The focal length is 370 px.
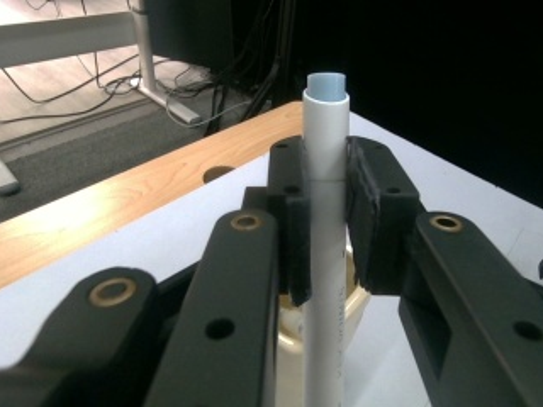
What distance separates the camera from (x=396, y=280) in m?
0.088

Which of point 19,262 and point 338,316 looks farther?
point 19,262

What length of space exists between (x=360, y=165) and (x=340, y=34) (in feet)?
4.278

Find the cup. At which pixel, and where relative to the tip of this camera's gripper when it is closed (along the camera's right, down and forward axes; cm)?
[357, 307], offset (3.3, 6.1, 8.9)

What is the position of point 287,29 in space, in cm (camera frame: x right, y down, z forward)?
(6.2, -64.3, 135.7)

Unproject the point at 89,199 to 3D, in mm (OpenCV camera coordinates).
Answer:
(-199, -5, 420)

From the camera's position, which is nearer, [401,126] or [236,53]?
[401,126]

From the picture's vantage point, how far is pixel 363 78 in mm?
1229

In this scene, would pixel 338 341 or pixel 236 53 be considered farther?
pixel 236 53

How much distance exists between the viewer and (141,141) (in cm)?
158.8

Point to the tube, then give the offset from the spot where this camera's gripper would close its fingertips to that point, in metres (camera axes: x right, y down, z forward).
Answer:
(326,128), offset (0.002, -0.017, -0.003)

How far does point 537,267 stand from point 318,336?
368 mm

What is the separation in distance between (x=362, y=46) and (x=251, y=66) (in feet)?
2.356

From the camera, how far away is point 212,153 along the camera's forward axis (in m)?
0.506

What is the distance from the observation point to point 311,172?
0.356ft

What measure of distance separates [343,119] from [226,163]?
398mm

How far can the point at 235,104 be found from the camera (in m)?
1.899

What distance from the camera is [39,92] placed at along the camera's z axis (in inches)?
70.63

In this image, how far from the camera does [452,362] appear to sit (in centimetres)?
6.0
